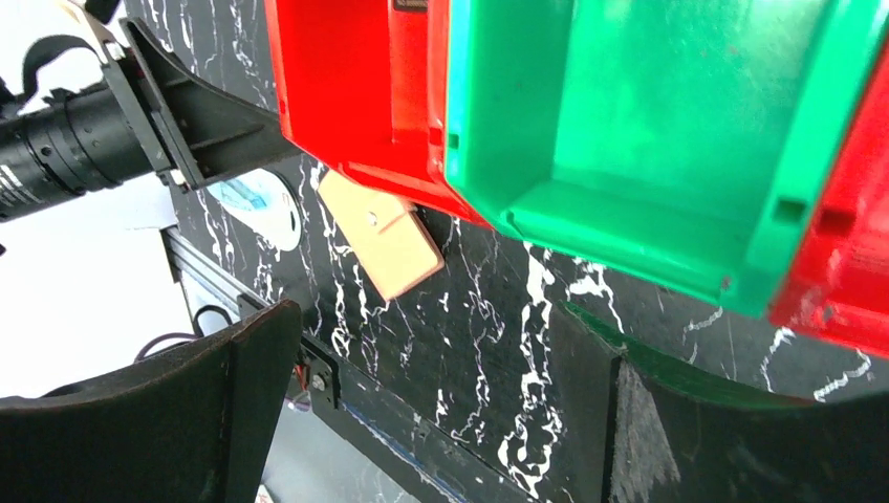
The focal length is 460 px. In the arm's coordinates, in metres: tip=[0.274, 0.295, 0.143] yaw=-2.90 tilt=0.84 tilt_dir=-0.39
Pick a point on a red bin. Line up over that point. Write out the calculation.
Red bin: pixel (362, 119)
Spot straight below the gripper: (548, 239)
Error right in the picture ≈ -0.142 m
Error up in the picture ≈ 0.040 m
Picture right, in the arm's axes = (cos(yaw), sin(yaw)) = (cos(-2.90), sin(-2.90)) = (-0.971, -0.239)
Picture up, in the arm's axes = (-sin(yaw), cos(yaw)) = (0.239, -0.971)
Move = error right × picture right + error up × picture up = -0.142 × (-0.971, -0.239) + 0.040 × (0.239, -0.971) = (0.147, -0.005) m
Target = tip + move = (0.274, 0.295) + (0.147, -0.005) = (0.421, 0.290) m
Length of the move = √(0.147² + (-0.005)²) = 0.147 m
Lined up before the move (within 0.02 m)? 0.147 ≥ 0.02, so no
